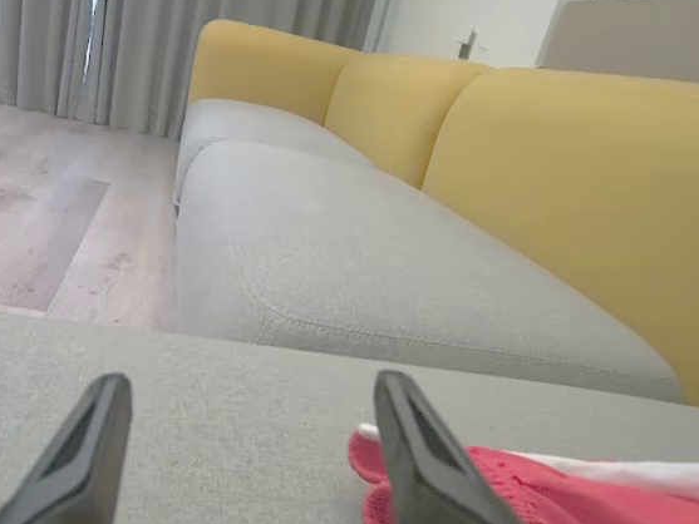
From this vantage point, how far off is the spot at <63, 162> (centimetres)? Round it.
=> 236 cm
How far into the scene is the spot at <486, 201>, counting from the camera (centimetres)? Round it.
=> 142 cm
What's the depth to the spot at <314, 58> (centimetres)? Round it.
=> 277 cm
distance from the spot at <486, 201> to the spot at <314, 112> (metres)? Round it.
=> 1.56 m
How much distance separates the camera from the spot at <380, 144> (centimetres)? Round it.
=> 207 cm
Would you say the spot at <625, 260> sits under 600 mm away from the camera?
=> no
